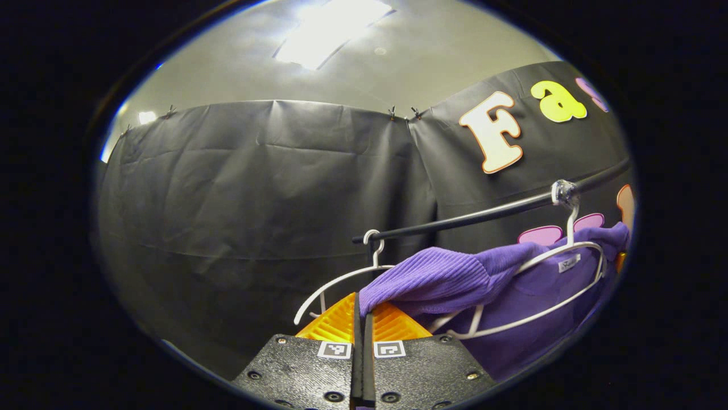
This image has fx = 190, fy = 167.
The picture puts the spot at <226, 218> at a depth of 358 mm.
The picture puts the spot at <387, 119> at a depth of 793 mm.
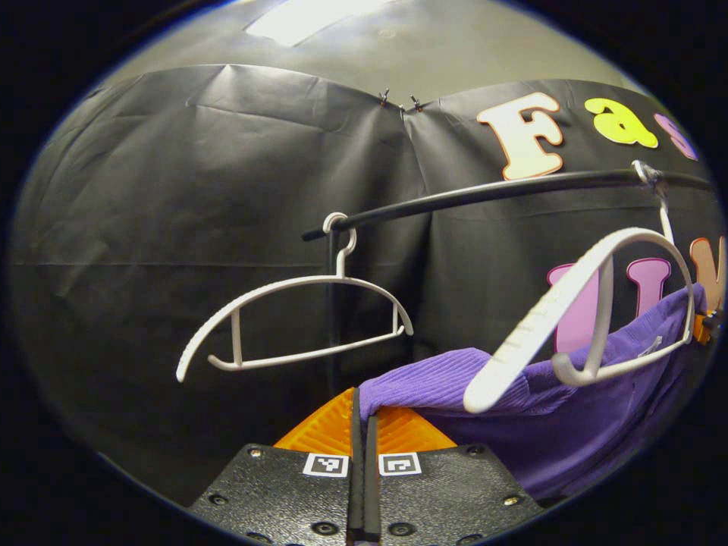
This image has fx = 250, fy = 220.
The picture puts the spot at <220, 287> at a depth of 310 mm.
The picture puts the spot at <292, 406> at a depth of 360 mm.
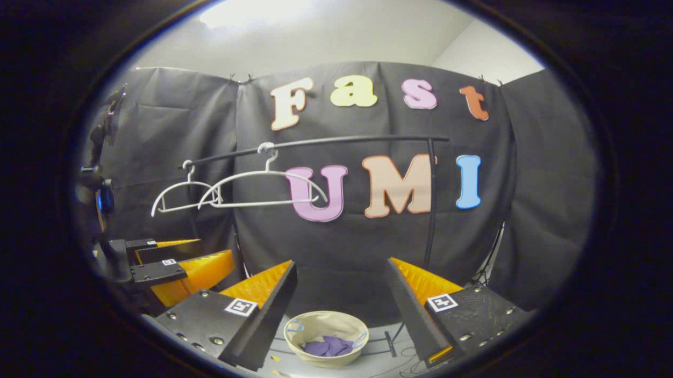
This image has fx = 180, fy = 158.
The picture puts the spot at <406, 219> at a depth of 720 mm.
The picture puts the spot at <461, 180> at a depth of 656 mm.
